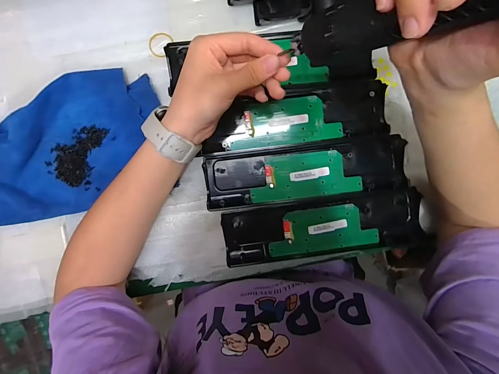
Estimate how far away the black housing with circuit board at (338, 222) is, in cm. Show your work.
Edges: (224, 238), (428, 214)
True span ~ 26.3 cm
Span in the image = sqrt((428 - 224)**2 + (238 - 214)**2) = 205 px
Focal length ~ 280 px
Distance = focal length * true span / span in the image = 280 * 26.3 / 205 = 35.9 cm
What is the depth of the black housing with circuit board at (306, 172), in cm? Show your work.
Edges: (204, 180), (404, 156)
True span ~ 25.1 cm
Span in the image = sqrt((404 - 204)**2 + (180 - 156)**2) = 201 px
Distance = focal length * true span / span in the image = 280 * 25.1 / 201 = 35.0 cm
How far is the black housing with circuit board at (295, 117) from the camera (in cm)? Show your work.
Edges: (201, 149), (388, 125)
True span ~ 23.4 cm
Span in the image = sqrt((388 - 201)**2 + (149 - 125)**2) = 189 px
Distance = focal length * true span / span in the image = 280 * 23.4 / 189 = 34.7 cm
